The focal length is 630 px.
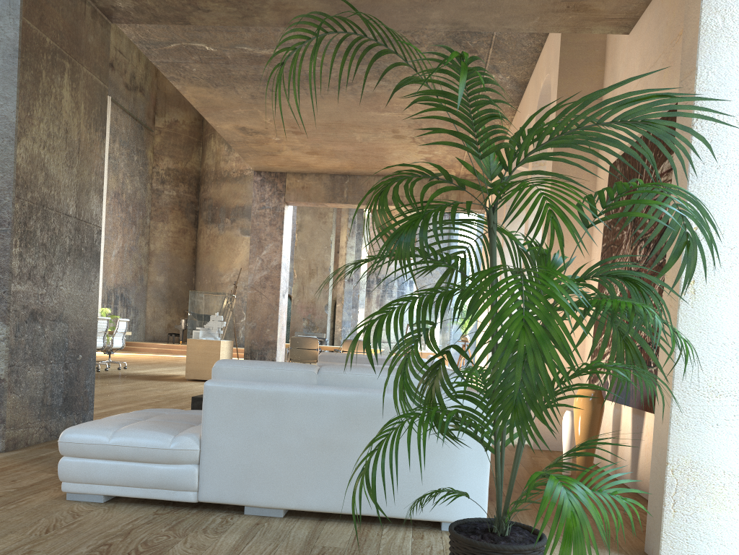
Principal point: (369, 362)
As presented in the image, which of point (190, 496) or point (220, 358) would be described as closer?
point (190, 496)

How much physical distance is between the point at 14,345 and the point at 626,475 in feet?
13.4

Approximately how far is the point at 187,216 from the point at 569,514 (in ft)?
89.3

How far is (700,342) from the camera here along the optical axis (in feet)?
8.47

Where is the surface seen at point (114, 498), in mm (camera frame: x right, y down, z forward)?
(-1264, 667, 3141)

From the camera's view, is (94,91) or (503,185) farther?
(94,91)

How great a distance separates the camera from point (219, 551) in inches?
96.9

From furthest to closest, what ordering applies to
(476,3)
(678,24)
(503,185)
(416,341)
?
(476,3) → (678,24) → (416,341) → (503,185)

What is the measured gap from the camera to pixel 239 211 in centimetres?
2529

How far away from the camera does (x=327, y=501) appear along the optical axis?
9.64 ft

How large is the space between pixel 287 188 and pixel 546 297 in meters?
10.2

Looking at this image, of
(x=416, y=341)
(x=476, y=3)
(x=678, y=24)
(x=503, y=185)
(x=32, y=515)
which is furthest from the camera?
(x=476, y=3)

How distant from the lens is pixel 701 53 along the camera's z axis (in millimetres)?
2550

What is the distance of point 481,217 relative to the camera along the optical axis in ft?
7.44

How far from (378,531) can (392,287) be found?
22412 mm

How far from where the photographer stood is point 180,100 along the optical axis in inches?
1030

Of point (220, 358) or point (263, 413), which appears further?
point (220, 358)

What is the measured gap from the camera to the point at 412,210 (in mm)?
1972

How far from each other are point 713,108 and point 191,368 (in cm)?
952

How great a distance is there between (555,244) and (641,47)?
160cm

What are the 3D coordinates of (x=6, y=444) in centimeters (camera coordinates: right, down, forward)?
(-234, 52, 408)

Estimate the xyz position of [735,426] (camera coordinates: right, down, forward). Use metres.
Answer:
(1.49, 0.25, 2.58)

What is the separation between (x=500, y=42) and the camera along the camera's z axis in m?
6.22
